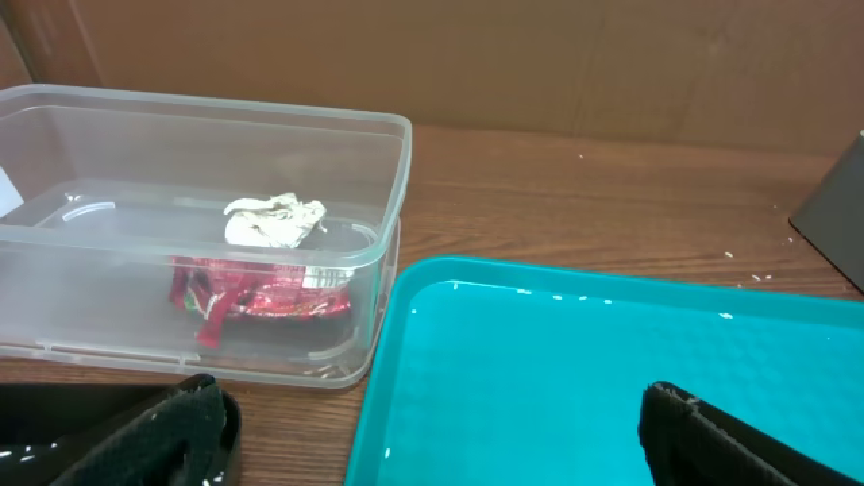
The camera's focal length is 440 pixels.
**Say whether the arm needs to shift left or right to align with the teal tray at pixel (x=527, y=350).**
right

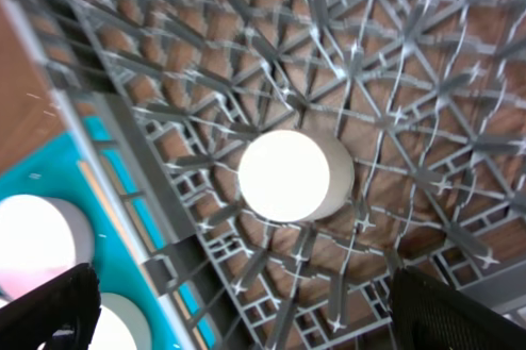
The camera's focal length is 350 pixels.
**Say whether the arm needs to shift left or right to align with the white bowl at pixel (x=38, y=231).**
left

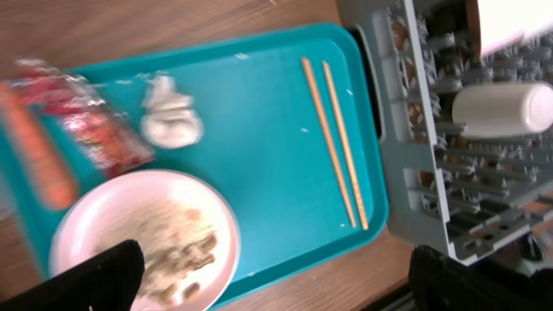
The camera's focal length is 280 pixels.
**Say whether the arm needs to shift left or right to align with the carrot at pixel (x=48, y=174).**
left

